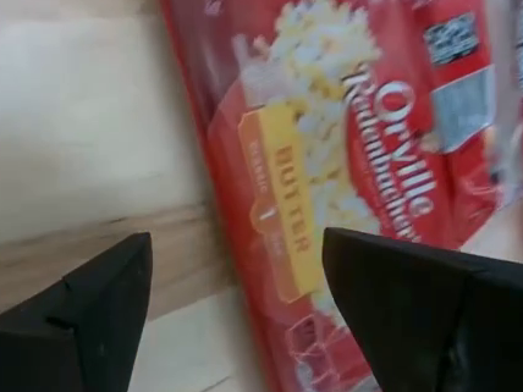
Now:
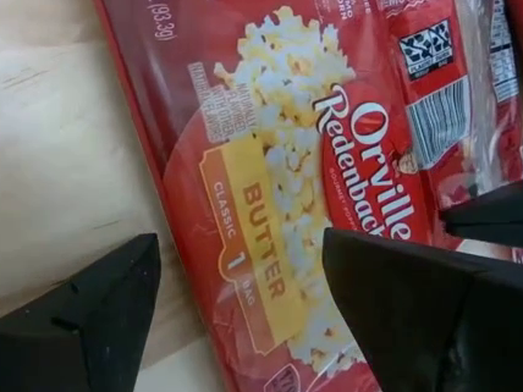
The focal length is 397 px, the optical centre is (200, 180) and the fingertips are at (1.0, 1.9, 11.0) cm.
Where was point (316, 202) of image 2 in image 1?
[341, 169]
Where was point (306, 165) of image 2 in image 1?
[333, 135]
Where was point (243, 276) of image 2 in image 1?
[272, 229]
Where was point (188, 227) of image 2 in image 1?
[227, 180]
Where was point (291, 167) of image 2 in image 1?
[319, 136]
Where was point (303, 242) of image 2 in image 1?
[328, 205]
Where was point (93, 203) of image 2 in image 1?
[144, 155]
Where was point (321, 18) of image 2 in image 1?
[352, 3]
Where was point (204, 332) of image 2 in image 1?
[235, 280]
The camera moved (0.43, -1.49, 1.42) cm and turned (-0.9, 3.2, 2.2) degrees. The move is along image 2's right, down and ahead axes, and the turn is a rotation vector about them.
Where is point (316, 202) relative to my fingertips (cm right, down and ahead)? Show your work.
In image 1: (341, 169)
Lens distortion: small
Without the rotation = (341, 169) rotated by (0.9, -3.2, -2.2) degrees = (316, 158)
Shift in y = 158 - 202 = -44 px
Pixels from centre = 158 - 180 = -22 px
Depth = (focal length · move down - pixels from centre · move ahead) / shift = (397 · (-1.49) - (-22) · 1.42) / (-44) = (-591.53 - (-31.24)) / (-44) = -560.29 / (-44) = 12.7 cm
Right of the camera = (x - centre x) · depth / focal length = (316 - 200) · 12.7 / 397 = 3.7 cm
Down from the camera = (y - centre y) · depth / focal length = (202 - 180) · 12.7 / 397 = 0.7 cm
From the fingertips = (right, down, depth) - fingertips = (3.7, 0.7, 12.7) - (1.0, 1.9, 11.0) = (2.7, -1.2, 1.7) cm
Is that point where the fingertips would close? no
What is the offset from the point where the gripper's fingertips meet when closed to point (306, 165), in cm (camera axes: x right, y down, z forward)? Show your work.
In image 1: (333, 135)
Lens distortion: small
Without the rotation = (333, 135) rotated by (0.9, -3.2, -2.2) degrees = (307, 125)
Shift in y = 125 - 165 = -40 px
Pixels from centre = 125 - 180 = -55 px
Depth = (focal length · move down - pixels from centre · move ahead) / shift = (397 · (-1.49) - (-55) · 1.42) / (-40) = (-591.53 - (-78.1)) / (-40) = -513.43 / (-40) = 12.8 cm
Right of the camera = (x - centre x) · depth / focal length = (306 - 200) · 12.8 / 397 = 3.4 cm
Down from the camera = (y - centre y) · depth / focal length = (165 - 180) · 12.8 / 397 = -0.5 cm
From the fingertips = (right, down, depth) - fingertips = (3.4, -0.5, 12.8) - (1.0, 1.9, 11.0) = (2.4, -2.4, 1.8) cm
Is that point where the fingertips would close? no
